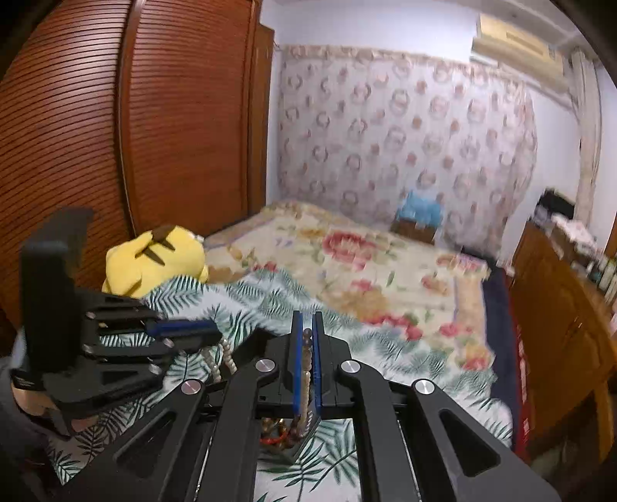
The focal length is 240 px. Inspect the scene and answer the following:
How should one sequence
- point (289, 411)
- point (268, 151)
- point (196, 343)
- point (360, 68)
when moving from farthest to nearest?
point (268, 151) > point (360, 68) > point (196, 343) > point (289, 411)

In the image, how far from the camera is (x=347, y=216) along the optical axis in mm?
2138

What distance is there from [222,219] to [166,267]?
642 millimetres

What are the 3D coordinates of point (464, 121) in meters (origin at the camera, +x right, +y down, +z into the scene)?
(1.210, -1.071, 1.291)

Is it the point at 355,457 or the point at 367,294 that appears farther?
the point at 367,294

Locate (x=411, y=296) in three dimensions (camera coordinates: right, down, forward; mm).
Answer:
(415, 143, 877)

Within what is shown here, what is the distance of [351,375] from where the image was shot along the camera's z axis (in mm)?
73

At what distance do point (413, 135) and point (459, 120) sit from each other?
0.41 metres

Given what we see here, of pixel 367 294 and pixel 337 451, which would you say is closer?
pixel 337 451

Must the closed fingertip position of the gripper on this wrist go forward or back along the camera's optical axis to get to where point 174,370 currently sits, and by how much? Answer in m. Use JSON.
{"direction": "forward", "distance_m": 0.149}

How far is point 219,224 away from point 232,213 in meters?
0.11

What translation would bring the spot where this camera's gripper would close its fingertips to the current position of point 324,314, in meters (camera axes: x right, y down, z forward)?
(0.055, 0.138, 0.625)

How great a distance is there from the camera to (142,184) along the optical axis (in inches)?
28.58

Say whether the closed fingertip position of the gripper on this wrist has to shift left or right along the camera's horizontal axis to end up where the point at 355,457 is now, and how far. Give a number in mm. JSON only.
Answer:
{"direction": "right", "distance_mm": 54}

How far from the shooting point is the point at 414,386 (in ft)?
0.21

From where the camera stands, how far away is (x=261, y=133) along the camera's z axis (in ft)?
6.28

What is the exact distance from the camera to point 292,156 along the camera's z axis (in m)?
2.10

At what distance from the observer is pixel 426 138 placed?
1.52 m

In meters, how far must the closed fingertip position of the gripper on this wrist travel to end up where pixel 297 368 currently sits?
0.05

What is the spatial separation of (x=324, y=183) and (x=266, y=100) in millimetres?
966

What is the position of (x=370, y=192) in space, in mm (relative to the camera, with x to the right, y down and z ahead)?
(543, -586, 1947)

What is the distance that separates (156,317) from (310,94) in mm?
2180

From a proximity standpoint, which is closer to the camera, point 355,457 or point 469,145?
point 355,457

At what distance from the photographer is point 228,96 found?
3.060 feet

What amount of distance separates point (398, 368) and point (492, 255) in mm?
1721

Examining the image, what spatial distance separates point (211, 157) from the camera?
3.318 ft

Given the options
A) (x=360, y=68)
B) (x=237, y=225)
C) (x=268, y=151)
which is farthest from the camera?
(x=268, y=151)
